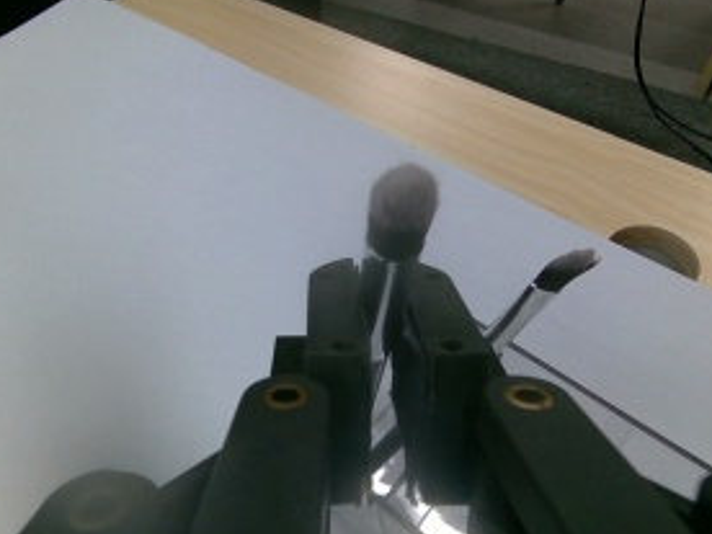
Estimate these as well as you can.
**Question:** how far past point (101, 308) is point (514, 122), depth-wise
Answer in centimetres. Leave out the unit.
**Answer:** 9.8

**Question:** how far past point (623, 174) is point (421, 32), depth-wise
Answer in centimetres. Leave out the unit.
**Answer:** 125.5

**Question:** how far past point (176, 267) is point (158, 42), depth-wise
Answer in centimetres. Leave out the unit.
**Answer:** 13.8

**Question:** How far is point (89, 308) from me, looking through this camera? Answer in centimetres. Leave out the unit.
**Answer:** 30.9

